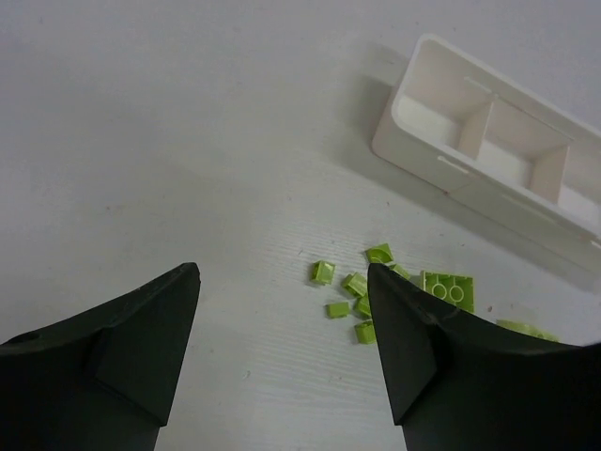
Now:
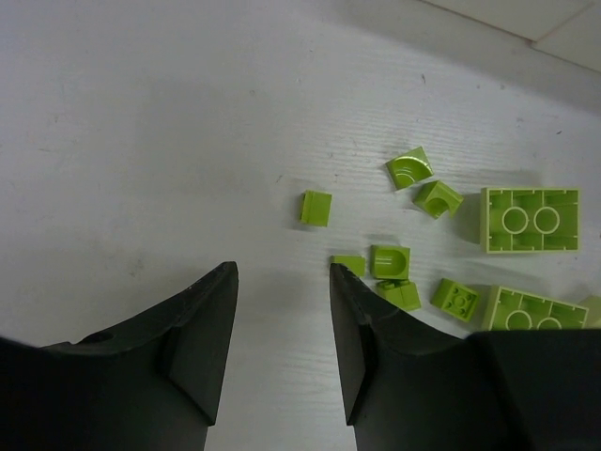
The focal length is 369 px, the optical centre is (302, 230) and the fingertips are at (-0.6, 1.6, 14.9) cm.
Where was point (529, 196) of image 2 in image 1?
[446, 279]
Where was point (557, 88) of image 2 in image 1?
[461, 220]
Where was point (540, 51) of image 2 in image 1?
[451, 198]
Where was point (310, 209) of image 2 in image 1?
[322, 272]
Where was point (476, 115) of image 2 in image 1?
[417, 228]
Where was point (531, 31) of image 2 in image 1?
[446, 188]
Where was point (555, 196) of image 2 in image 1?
[460, 280]
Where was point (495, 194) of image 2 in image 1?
[428, 275]
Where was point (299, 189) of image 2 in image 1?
[313, 259]
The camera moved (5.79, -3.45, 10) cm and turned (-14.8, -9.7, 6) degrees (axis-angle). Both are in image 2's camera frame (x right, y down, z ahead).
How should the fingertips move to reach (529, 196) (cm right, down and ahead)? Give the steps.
Match in image 1: (446, 279)
Lens distortion: small
With the camera's turn undone = (446, 279) rotated by (14.8, 9.7, -6) degrees = (525, 163)
Disparity in y = 163 - 196 = -33 px
Pixels from centre = 163 - 230 = -67 px
Depth = (focal length * move down - pixels from centre * move ahead) / disparity = (369 * (-3.45) - (-67) * 10) / (-33) = (-1273.05 - (-670)) / (-33) = -603.05 / (-33) = 18.3 cm
Right of the camera = (x - centre x) * depth / focal length = (529 - 302) * 18.3 / 369 = 11.3 cm
Down from the camera = (y - centre y) * depth / focal length = (196 - 230) * 18.3 / 369 = -1.7 cm
From the fingertips = (right, down, depth) - fingertips = (11.3, -1.7, 18.3) - (-0.6, 1.6, 14.9) = (11.9, -3.3, 3.4) cm
Would closing now pinch that exact spot? no
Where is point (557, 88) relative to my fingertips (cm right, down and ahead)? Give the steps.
Match in image 1: (461, 220)
Lens distortion: small, but the shift is too small to rely on once the turn is undone
Estimated depth: about 19.6 cm
Right of the camera: about 13.7 cm
Down from the camera: about -7.7 cm
From the fingertips = (right, down, depth) - fingertips = (13.7, -7.7, 19.6) - (-0.6, 1.6, 14.9) = (14.3, -9.3, 4.7) cm
Would closing now pinch that exact spot? no
